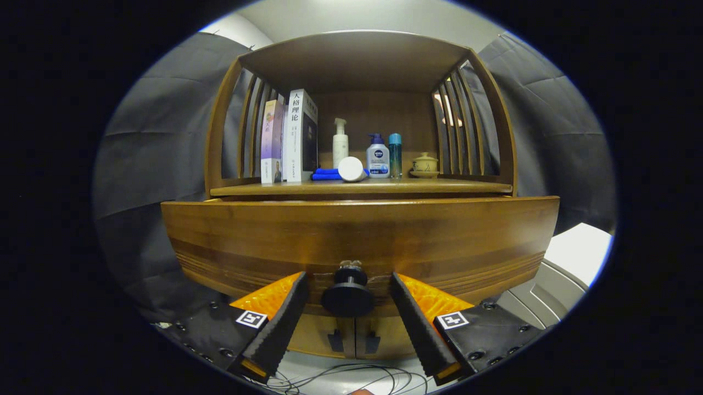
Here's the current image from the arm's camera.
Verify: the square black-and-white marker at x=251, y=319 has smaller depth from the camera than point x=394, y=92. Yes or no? Yes
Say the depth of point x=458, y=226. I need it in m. 0.140 meters from the camera.
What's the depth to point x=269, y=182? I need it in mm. I'd say 377 millimeters.
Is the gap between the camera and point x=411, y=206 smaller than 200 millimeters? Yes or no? Yes
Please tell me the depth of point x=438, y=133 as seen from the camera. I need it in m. Its depth is about 0.514 meters.
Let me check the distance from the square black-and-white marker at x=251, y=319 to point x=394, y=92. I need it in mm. 727 millimeters
